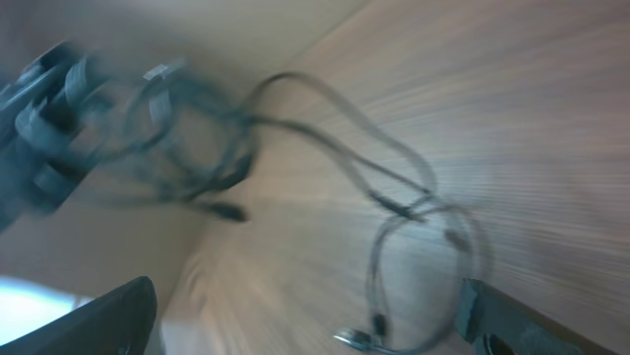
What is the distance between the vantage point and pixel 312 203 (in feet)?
1.46

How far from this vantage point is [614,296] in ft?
0.51

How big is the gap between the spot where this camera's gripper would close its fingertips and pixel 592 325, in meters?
0.16

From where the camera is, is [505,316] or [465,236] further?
[465,236]

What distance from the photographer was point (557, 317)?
171 mm

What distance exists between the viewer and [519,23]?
272 mm

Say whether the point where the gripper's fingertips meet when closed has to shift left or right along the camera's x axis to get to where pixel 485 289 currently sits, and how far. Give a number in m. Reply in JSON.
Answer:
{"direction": "right", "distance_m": 0.047}

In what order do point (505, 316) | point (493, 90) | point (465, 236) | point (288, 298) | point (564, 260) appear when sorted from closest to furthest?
point (505, 316) → point (564, 260) → point (465, 236) → point (493, 90) → point (288, 298)

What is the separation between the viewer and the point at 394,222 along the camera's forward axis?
30.1cm

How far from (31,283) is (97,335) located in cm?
101.3

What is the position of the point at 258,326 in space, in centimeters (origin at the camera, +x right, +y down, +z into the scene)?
(-7.3, 20.3, 43.1)

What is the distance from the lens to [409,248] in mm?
273

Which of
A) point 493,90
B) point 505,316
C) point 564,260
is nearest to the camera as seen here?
point 505,316

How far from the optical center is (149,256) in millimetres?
902

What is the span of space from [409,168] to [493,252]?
12.1 centimetres

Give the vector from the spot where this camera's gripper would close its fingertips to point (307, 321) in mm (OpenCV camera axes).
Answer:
(-5, 123, 252)

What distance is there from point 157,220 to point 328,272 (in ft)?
2.36

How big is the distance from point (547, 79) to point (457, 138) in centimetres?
7.6

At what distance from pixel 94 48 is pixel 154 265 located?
618 mm

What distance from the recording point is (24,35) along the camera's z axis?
2.623ft

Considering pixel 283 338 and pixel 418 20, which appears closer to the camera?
pixel 283 338

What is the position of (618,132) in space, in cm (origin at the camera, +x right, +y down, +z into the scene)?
(17.6, -2.5, 18.2)

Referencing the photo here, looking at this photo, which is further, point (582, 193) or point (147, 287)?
point (582, 193)

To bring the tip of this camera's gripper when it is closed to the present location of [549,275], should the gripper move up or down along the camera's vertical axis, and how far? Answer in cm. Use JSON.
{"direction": "down", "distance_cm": 2.2}

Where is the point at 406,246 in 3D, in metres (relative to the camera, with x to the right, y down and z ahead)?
(0.082, 0.060, 0.277)

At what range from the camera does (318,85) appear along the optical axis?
615 millimetres

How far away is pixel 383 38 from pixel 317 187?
24.0 cm
